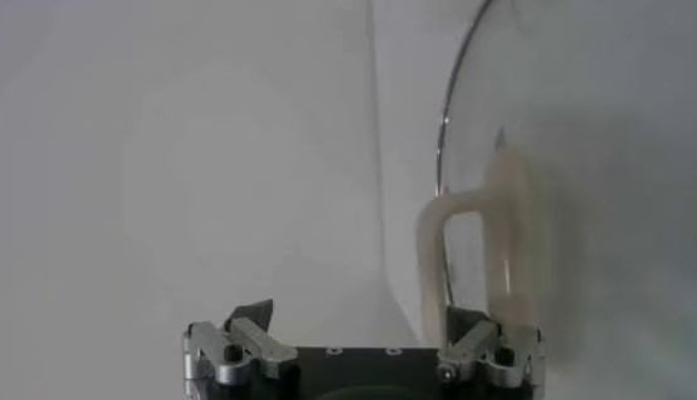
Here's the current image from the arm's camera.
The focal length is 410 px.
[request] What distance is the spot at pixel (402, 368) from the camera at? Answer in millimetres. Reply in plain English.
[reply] In this image, the depth of the spot at pixel (402, 368) is roughly 155 millimetres.
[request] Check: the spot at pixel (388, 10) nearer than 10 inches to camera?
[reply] Nope
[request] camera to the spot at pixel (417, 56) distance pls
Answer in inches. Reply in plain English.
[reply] The spot at pixel (417, 56) is at a depth of 12.4 inches.
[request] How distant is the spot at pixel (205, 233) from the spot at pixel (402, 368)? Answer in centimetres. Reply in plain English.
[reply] The distance of the spot at pixel (402, 368) from the spot at pixel (205, 233) is about 38.9 centimetres.
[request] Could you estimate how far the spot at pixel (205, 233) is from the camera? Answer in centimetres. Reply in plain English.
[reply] The estimated depth of the spot at pixel (205, 233) from the camera is 49.2 centimetres.
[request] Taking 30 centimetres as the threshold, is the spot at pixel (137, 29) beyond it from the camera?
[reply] Yep
